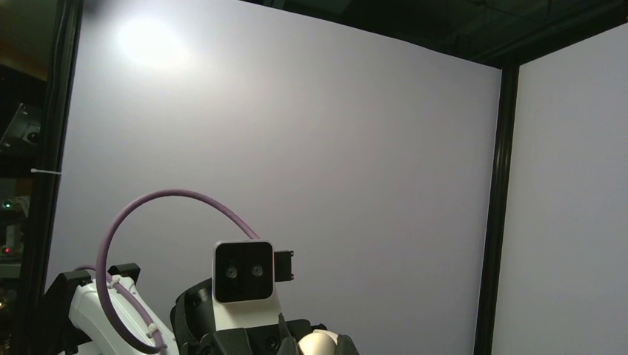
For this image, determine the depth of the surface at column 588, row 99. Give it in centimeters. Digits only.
66.9

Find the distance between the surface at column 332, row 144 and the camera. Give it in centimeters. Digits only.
73.9

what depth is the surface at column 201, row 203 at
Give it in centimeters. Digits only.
67.1

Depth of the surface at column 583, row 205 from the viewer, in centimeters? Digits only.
65.0

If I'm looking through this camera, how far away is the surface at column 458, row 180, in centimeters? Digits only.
82.8

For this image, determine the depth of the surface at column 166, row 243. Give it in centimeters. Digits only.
65.4

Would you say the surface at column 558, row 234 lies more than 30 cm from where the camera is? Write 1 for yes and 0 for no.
1

